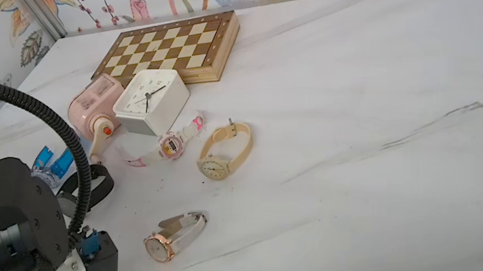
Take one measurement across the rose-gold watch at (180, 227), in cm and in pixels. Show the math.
Actual size ≈ 6.5 cm
Edge pixels: (151, 257), (197, 211)
Size in the image = √((197 - 151)² + (257 - 211)²) = 65 px
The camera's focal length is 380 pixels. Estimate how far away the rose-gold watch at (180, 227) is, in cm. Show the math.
Depth = focal length · actual size / size in the image = 380 · 6.5 / 65 = 38.0 cm
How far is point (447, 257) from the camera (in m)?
0.281
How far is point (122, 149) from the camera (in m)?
0.532
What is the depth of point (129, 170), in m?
0.499
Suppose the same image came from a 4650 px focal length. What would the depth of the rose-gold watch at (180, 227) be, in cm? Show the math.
Depth = focal length · actual size / size in the image = 4650 · 6.5 / 65 = 465.0 cm
